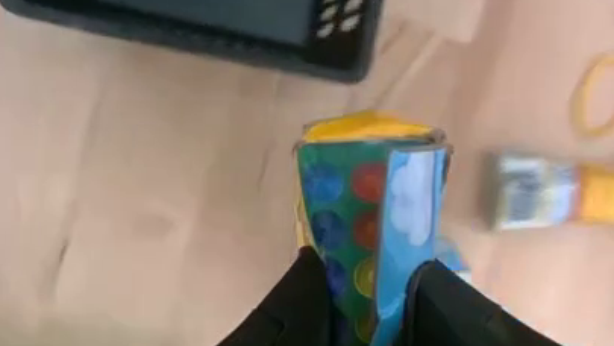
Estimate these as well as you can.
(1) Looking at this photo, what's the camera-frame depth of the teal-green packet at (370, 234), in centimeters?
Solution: 8
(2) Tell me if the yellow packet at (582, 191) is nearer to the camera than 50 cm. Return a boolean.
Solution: true
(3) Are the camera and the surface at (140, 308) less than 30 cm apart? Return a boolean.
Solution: true
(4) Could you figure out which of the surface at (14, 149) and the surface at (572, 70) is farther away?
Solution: surface at (572, 70)
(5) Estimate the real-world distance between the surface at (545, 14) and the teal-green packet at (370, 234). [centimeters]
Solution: 20
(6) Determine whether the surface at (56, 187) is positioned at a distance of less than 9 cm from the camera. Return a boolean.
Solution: false
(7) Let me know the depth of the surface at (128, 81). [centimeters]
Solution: 20
